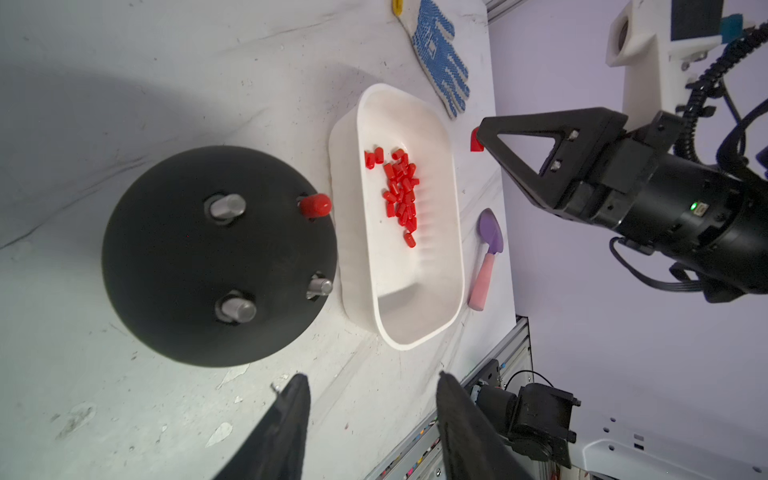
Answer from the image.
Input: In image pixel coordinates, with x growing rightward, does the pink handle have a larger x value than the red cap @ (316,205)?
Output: yes
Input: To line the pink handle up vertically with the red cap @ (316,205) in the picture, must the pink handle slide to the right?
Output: no
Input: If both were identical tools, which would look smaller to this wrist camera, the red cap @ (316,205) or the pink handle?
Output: the pink handle
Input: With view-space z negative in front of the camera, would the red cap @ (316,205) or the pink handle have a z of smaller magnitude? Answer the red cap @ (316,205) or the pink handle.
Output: the red cap
